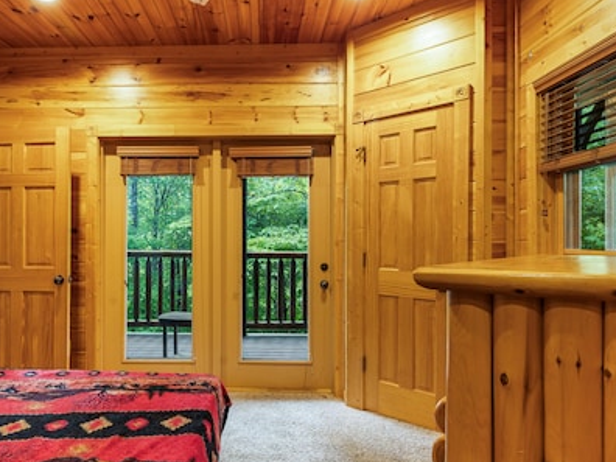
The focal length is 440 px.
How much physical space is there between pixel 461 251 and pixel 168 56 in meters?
2.58

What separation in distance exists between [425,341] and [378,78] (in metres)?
1.83

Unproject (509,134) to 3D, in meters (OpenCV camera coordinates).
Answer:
(1.19, -0.58, 2.86)

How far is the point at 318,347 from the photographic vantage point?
3565mm

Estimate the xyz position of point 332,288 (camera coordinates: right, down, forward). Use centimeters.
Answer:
(17, 46, 352)

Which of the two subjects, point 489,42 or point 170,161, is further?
point 170,161

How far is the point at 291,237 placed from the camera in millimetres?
3602

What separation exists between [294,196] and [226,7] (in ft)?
4.81

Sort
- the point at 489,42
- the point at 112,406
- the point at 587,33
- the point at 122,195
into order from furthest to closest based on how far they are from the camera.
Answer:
the point at 122,195
the point at 489,42
the point at 587,33
the point at 112,406

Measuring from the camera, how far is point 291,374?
3.53m

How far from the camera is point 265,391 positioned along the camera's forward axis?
3.49 m

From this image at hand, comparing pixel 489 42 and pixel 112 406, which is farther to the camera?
pixel 489 42

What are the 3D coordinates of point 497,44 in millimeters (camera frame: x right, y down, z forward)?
(1127, -1137, 2868)

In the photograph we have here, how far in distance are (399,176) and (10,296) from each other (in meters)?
2.98

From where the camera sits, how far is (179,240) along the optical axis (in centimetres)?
350

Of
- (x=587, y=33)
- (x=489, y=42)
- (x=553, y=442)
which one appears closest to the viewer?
(x=553, y=442)

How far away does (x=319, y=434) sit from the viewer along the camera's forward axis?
275 cm

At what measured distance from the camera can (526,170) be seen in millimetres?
2736

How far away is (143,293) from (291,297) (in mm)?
1265

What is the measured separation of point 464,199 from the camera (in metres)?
2.88

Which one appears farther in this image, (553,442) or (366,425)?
(366,425)

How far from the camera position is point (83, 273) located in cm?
327

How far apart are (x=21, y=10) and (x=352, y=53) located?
7.61 ft
